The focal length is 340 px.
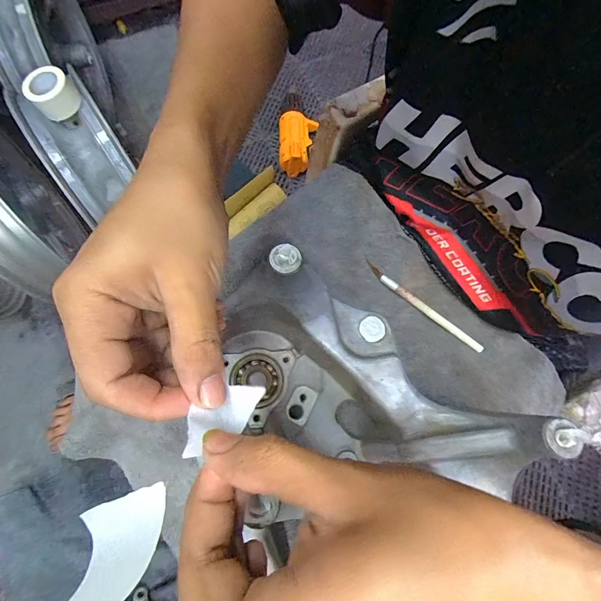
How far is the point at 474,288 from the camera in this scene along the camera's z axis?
32.7cm

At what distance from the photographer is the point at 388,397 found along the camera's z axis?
0.262 metres

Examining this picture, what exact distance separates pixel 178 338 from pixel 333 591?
0.350 feet

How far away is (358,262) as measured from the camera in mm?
351

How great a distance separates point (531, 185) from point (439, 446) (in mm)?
192

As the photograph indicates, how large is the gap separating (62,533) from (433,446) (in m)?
0.764

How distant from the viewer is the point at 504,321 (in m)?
0.332

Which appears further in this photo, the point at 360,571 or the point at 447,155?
the point at 447,155

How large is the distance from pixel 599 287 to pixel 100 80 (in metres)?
1.061

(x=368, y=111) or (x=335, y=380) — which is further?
(x=368, y=111)

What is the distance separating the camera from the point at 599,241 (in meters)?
0.219

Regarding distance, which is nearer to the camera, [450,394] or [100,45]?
[450,394]

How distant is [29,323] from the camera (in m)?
0.757

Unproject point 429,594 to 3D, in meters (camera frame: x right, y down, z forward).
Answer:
(0.035, 0.080, 0.094)

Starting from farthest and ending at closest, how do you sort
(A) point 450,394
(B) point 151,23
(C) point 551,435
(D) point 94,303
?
1. (B) point 151,23
2. (A) point 450,394
3. (C) point 551,435
4. (D) point 94,303

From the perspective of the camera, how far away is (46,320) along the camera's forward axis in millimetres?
770

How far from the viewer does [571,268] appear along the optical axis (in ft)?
0.818

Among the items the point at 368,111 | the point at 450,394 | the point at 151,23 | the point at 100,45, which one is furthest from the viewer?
the point at 151,23

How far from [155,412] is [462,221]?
0.294 meters

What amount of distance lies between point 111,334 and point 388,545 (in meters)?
0.127

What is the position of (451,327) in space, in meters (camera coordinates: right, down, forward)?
(0.148, 0.026, 0.336)

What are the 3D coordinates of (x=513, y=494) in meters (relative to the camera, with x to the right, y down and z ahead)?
(0.144, 0.131, 0.233)

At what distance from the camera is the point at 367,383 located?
26.5 centimetres
